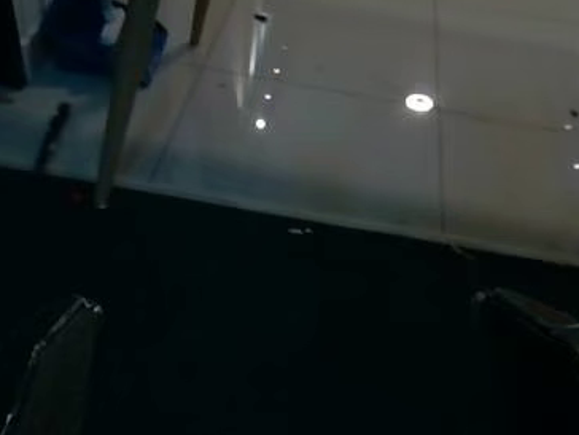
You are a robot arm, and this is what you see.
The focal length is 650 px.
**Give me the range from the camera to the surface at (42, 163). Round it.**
It's about 1.2m away.

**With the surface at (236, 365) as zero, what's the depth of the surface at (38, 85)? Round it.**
The surface at (38, 85) is farther by 0.4m.

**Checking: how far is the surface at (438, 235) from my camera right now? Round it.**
About 1.2m.

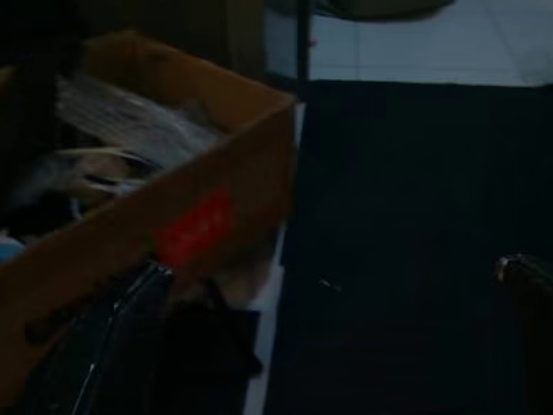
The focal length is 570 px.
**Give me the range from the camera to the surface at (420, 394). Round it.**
It's about 0.9m away.

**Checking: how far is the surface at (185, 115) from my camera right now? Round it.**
About 0.7m.

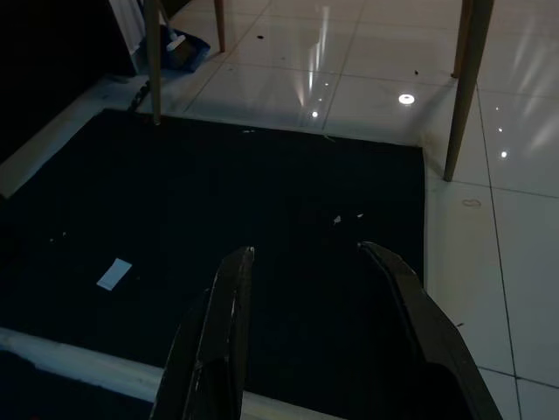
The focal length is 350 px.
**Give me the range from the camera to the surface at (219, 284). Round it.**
It's about 0.1m away.

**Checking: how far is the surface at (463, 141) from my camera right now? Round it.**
About 1.2m.

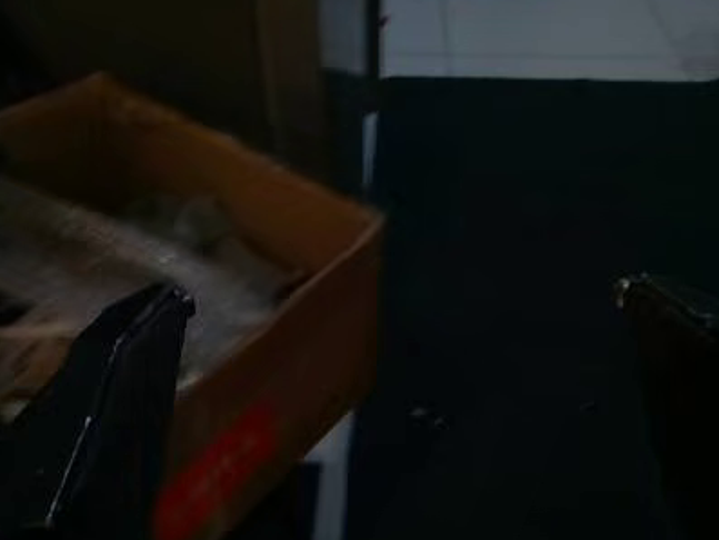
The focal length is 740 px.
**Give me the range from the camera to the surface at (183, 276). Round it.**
It's about 0.5m away.

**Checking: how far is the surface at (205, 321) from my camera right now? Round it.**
About 0.5m.

